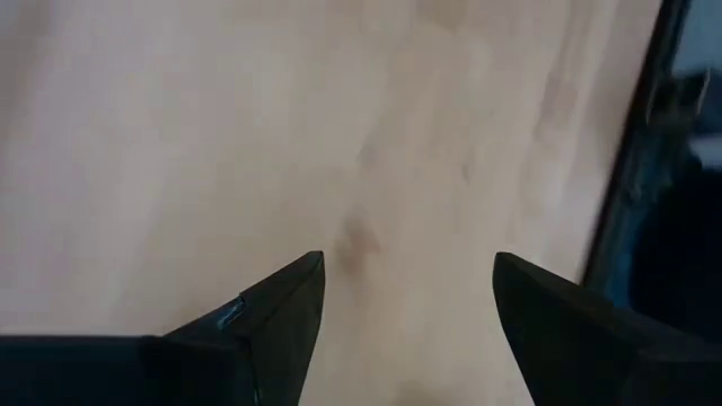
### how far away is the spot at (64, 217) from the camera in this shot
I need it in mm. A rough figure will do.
265

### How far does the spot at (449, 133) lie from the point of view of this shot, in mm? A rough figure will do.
326

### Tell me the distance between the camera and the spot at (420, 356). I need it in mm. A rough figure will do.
323

